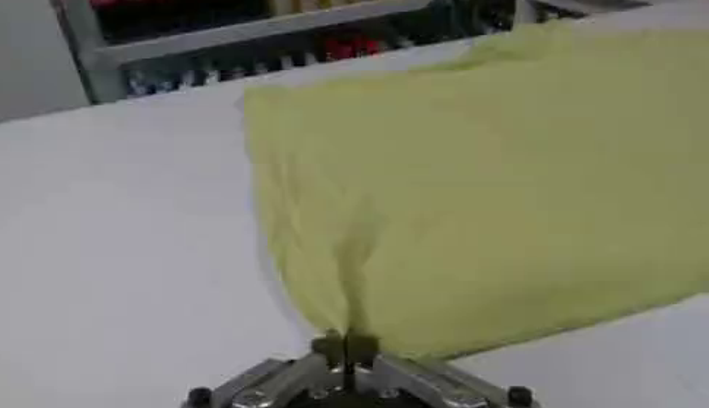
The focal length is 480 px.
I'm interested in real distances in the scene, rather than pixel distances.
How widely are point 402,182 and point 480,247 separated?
0.089m

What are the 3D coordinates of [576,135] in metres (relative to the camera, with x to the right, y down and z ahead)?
(0.171, -0.053, 0.391)

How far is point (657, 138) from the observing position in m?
0.378

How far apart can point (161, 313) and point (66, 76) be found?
5.964ft

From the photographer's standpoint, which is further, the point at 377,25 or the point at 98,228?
the point at 377,25

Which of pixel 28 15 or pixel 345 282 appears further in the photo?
pixel 28 15

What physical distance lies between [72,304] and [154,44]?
1.115 m

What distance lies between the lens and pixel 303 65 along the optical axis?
133.6 centimetres

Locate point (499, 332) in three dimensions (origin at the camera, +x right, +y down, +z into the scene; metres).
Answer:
(0.069, 0.062, 0.236)

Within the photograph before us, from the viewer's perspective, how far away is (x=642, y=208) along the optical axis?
0.304 meters

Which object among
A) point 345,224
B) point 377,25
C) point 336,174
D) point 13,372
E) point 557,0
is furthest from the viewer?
point 377,25

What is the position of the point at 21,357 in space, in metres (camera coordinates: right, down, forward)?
(-0.178, 0.082, 0.239)

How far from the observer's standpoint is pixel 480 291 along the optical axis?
0.256 meters

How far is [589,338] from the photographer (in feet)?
0.753

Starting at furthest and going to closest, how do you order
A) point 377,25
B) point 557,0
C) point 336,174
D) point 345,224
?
point 377,25 → point 557,0 → point 336,174 → point 345,224

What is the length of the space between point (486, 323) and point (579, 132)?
0.222 metres

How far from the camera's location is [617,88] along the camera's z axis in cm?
45.9

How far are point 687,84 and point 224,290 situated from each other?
0.438 m

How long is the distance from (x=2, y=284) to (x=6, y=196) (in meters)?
0.135

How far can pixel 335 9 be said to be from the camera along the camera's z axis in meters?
1.288

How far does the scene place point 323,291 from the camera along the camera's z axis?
26.2 centimetres

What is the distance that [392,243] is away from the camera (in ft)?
0.972

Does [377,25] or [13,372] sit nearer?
[13,372]
